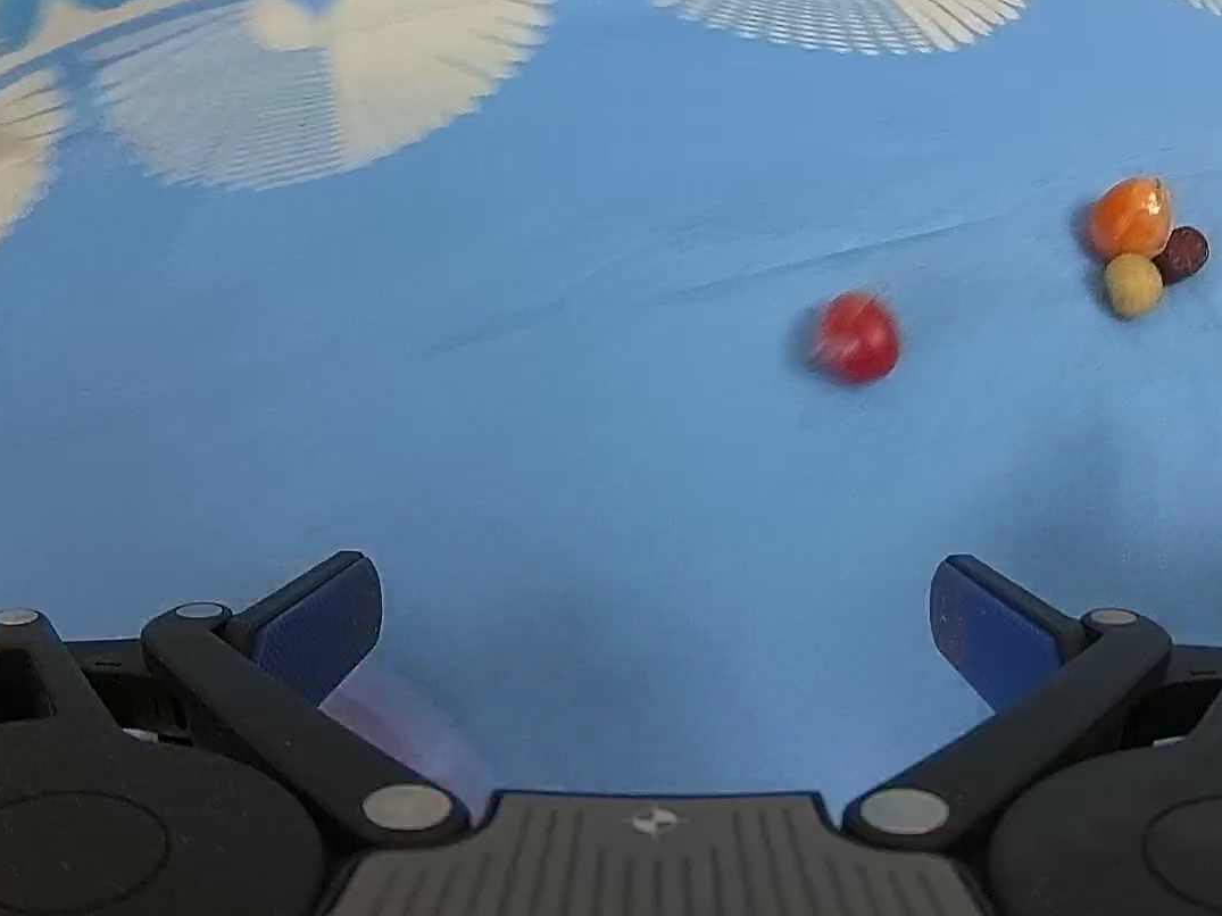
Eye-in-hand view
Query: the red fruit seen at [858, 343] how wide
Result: roughly 0.029m
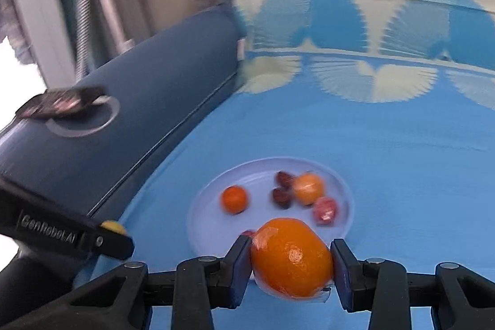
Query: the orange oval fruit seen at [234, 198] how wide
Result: roughly 0.036m
